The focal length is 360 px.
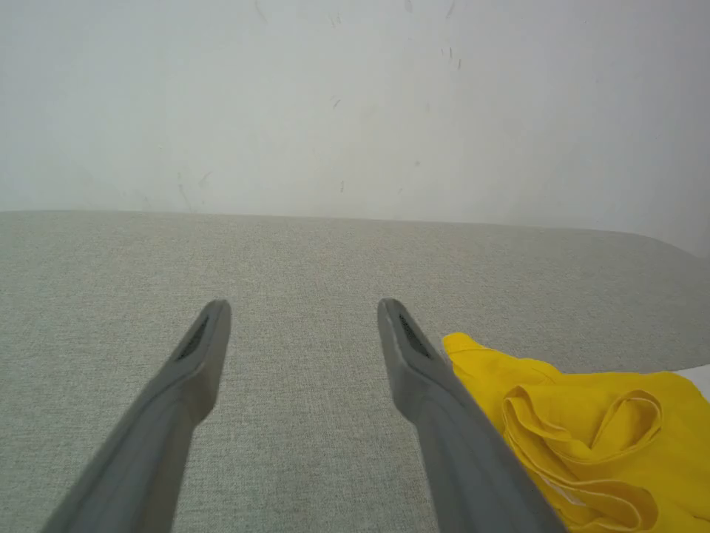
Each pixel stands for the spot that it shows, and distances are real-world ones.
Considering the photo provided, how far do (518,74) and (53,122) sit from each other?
0.706m

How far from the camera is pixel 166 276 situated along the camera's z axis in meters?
0.302

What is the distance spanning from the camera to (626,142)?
2.327 feet

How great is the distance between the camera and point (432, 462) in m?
0.073

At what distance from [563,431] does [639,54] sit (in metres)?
0.706

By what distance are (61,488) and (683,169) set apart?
1063mm

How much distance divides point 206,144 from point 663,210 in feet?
3.096

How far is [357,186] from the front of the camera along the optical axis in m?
0.633

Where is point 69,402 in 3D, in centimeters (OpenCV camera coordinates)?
(-16.4, 7.9, 19.3)

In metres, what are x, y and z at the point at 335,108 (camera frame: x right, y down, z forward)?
(-0.031, -0.242, 0.551)

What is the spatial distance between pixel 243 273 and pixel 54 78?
42.0 centimetres

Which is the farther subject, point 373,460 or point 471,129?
point 471,129

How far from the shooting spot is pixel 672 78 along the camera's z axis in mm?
656

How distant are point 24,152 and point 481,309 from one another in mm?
648

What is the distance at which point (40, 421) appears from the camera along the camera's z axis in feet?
0.597

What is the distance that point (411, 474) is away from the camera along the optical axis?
0.201 metres

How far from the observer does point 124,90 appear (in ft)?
1.536

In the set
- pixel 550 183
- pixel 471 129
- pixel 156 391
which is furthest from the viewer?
pixel 550 183

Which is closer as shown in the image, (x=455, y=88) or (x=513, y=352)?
(x=513, y=352)

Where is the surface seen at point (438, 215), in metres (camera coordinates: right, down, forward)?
(0.155, -0.097, 0.703)

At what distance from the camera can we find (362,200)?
65.1cm

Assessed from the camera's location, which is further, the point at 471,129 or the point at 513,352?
the point at 471,129

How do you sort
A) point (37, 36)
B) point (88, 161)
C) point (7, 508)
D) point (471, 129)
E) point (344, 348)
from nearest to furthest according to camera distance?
point (7, 508) → point (344, 348) → point (37, 36) → point (88, 161) → point (471, 129)
